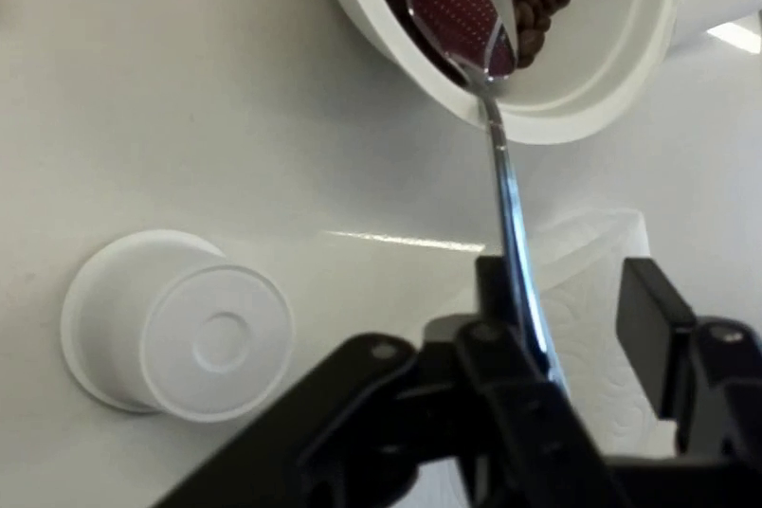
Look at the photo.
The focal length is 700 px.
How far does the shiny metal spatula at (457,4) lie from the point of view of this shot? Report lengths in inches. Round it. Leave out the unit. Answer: 9
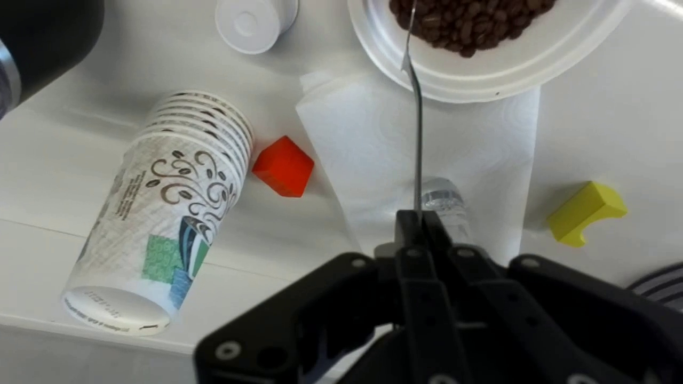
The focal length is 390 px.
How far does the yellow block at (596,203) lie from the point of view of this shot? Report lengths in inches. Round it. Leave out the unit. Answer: 14
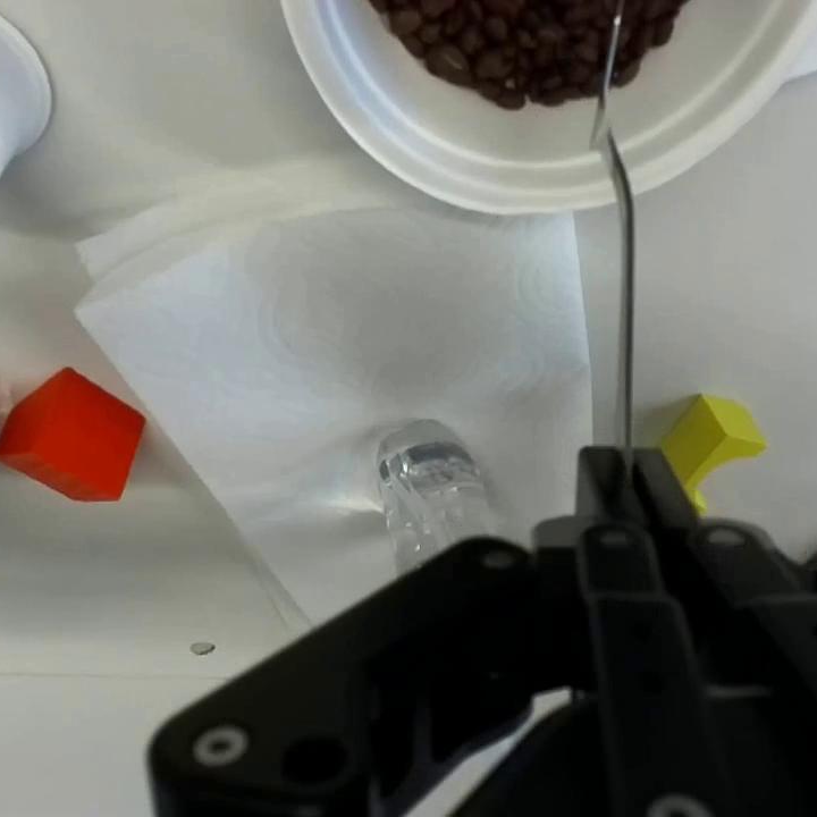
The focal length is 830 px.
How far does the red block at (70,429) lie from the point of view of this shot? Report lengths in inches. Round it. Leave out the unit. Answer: 13
